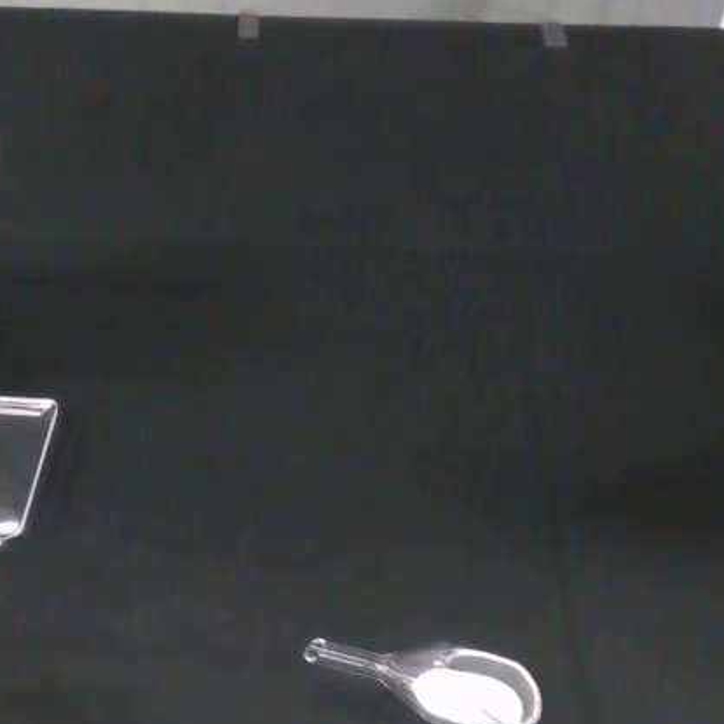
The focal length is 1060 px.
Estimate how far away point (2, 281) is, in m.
0.683
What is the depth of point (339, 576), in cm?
53.3
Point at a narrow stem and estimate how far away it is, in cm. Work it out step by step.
Location: (339, 656)
Edges: (305, 648), (386, 670)
Span in the image = √((386 − 305)² + (670 − 648)²) = 84 px
Real span ≈ 3.9 cm
Distance = focal length × real span ÷ span in the image = 1060 × 3.9 ÷ 84 = 49.2 cm
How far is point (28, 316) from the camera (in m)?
0.660
